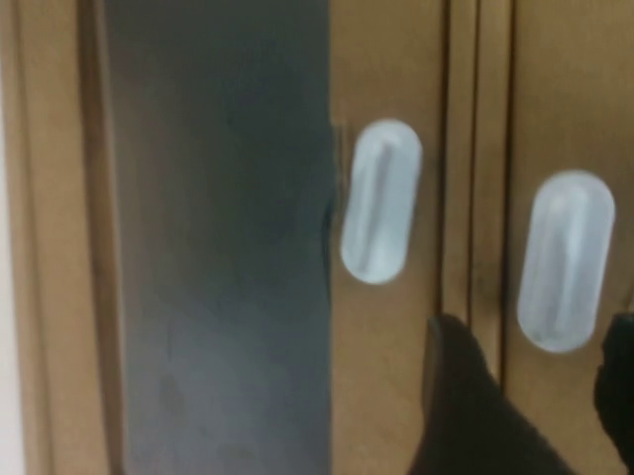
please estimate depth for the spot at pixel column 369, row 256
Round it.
0.14 m.
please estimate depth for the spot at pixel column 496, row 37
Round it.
0.12 m.
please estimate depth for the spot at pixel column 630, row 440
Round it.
0.11 m.
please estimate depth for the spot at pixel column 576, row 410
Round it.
0.12 m.
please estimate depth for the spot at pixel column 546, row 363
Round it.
0.12 m.
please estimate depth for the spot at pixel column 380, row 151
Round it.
0.13 m.
